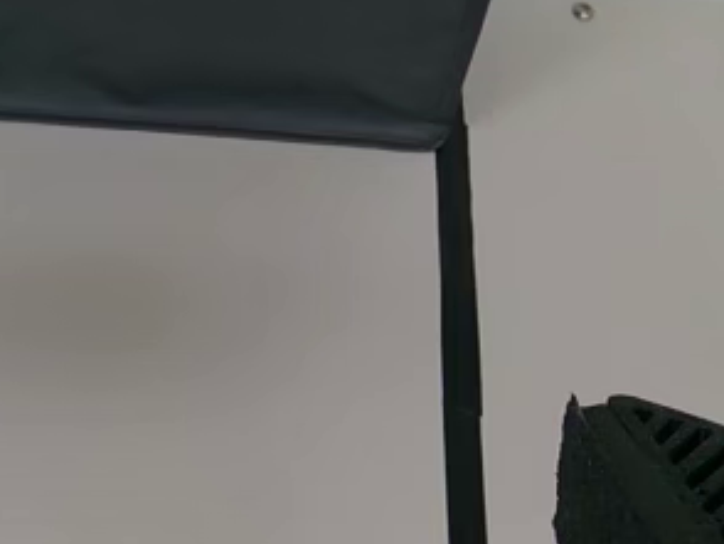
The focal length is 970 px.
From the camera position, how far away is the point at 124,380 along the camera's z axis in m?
0.45

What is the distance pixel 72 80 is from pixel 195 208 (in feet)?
0.31

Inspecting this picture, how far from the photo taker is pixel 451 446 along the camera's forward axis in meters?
0.46

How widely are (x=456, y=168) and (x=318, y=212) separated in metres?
0.08

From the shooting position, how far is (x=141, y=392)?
1.485 ft

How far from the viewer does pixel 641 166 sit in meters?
0.56

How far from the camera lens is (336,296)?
49.3 centimetres

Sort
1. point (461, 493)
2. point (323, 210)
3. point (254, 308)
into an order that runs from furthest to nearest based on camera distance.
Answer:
point (323, 210), point (254, 308), point (461, 493)

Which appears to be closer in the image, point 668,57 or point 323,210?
point 323,210

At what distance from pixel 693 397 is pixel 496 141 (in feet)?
0.58

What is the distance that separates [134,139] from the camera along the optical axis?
528mm

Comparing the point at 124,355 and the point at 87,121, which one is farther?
the point at 87,121

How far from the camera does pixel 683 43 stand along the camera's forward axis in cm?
61.2

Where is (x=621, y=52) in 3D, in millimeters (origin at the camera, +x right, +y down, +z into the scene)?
(154, -129, 603)

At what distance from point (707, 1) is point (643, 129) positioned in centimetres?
11.9

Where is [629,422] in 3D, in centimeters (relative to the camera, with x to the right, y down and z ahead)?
(2.9, 1.7, 10.7)

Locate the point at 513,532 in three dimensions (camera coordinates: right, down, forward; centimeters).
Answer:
(6.9, 12.0, 44.0)

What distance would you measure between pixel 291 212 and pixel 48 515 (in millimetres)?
199

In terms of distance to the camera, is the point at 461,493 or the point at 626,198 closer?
the point at 461,493

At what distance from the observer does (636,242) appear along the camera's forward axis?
0.53 meters

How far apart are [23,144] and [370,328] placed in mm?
212

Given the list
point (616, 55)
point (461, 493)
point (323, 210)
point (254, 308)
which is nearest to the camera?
point (461, 493)

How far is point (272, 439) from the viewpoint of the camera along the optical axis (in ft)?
1.47
